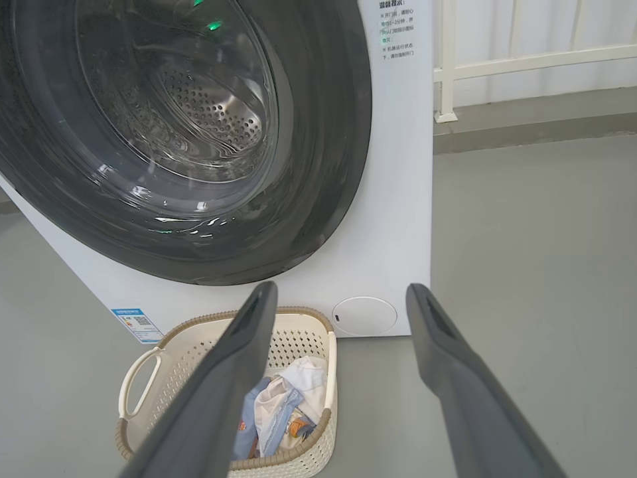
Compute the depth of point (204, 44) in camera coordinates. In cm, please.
roughly 35.2 cm
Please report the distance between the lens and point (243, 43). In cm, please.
roughly 32.8 cm
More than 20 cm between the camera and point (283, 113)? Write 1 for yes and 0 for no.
1
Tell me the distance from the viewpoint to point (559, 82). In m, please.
roughly 1.071 m
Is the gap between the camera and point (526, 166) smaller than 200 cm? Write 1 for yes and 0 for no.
1
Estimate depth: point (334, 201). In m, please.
roughly 0.348 m
